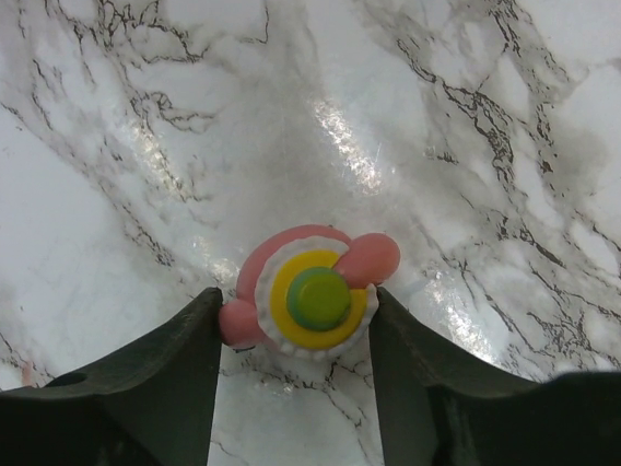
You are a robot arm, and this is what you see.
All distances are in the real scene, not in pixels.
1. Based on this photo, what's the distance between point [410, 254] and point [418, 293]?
I get 1.5 cm.
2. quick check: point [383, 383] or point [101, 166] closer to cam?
Point [383, 383] is closer.
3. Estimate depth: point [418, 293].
Point [418, 293] sits about 16.4 cm away.
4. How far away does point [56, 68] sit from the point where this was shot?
Depth: 17.8 cm.
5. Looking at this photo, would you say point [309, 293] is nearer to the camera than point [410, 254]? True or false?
True
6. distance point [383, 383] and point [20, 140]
17.5 cm
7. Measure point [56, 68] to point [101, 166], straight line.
4.5 cm
